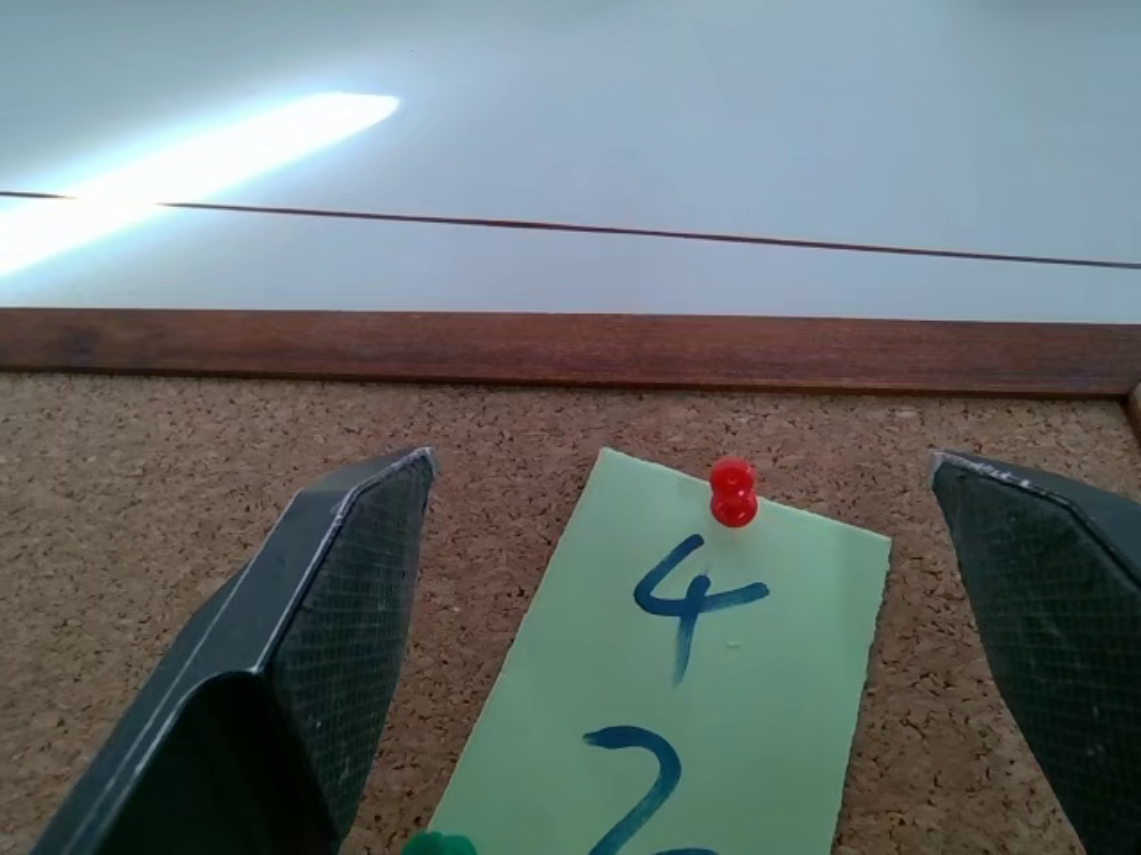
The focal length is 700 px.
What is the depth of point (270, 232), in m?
0.20
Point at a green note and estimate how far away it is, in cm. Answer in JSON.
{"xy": [689, 684], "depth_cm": 10.9}
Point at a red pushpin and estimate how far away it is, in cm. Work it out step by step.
Pixel: (730, 494)
Edge pixels: (733, 456), (733, 526)
Size in pixels = 526 − 456 = 70 px
Physical size ≈ 1.3 cm
Depth = focal length × physical size / size in pixels = 700 × 1.3 / 70 = 13.0 cm
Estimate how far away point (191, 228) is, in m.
0.21
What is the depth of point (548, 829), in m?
0.10
